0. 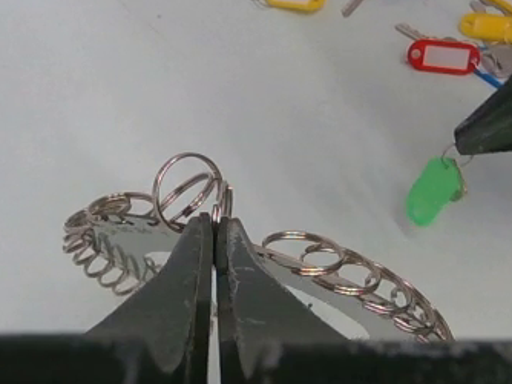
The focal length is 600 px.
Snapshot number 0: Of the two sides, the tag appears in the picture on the right.
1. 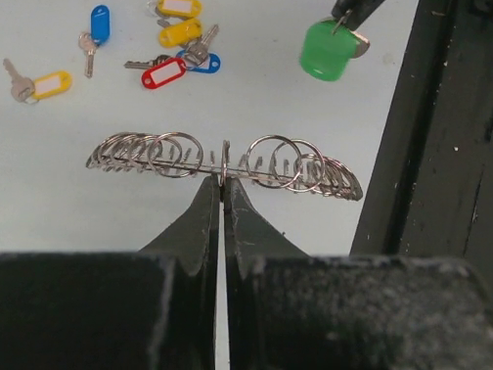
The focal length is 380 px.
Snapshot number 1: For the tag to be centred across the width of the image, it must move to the right.
